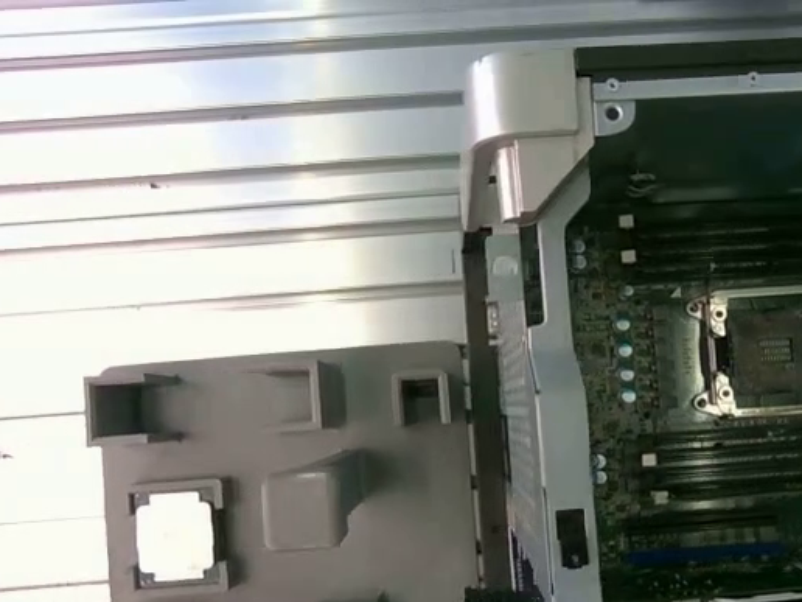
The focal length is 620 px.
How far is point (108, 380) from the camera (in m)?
0.328
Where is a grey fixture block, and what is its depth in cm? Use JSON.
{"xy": [306, 501], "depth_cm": 22.7}
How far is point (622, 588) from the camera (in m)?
0.339
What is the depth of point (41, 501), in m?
0.366
